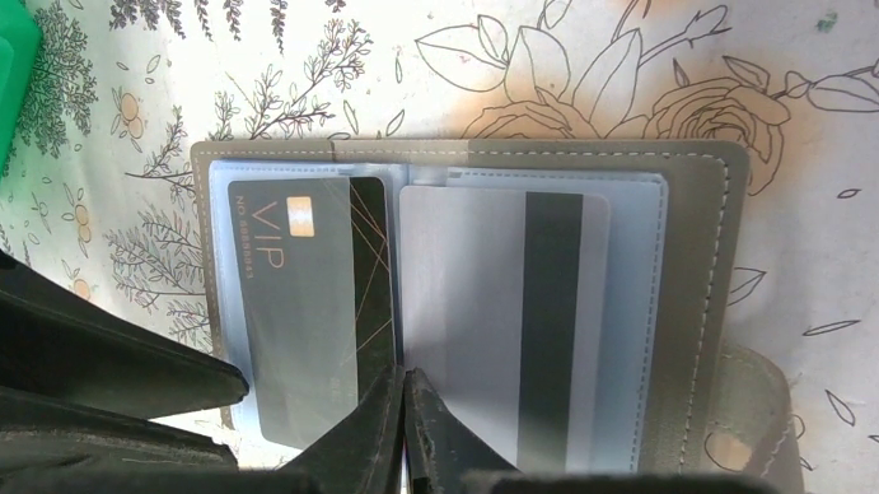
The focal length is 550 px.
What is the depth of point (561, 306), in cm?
12.7
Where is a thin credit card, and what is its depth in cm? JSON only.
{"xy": [501, 248], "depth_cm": 12.9}
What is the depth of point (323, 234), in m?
0.151
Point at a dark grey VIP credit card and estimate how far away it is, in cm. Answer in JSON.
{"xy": [309, 222], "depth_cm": 15.2}
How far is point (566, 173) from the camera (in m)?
0.121
